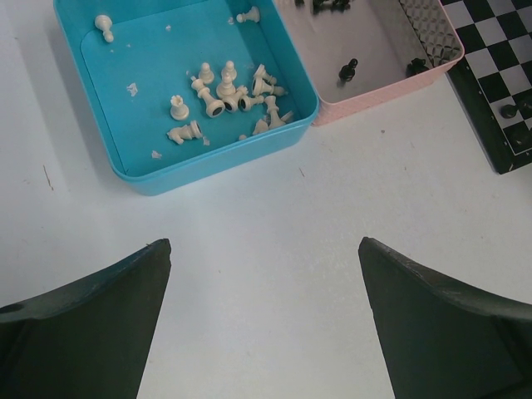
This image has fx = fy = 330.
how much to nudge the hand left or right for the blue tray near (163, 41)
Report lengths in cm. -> Left 10.6 centimeters
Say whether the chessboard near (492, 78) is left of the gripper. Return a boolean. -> False
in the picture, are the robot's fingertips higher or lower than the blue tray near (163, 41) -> Lower
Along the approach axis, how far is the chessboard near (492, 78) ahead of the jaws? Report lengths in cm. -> 26.1 centimeters
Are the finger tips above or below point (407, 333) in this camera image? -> Above
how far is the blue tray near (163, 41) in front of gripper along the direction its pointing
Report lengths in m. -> 0.258 meters
